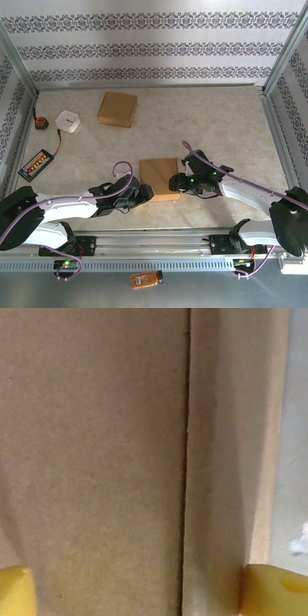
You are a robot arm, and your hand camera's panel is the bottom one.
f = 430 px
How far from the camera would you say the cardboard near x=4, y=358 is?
0.097 m

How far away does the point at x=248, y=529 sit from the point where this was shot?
0.103 m

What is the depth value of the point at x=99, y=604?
0.101 m

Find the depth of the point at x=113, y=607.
0.099 m

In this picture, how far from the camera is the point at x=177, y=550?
0.088 m

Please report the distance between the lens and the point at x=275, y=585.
0.083 m

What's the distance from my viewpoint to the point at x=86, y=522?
0.096 m

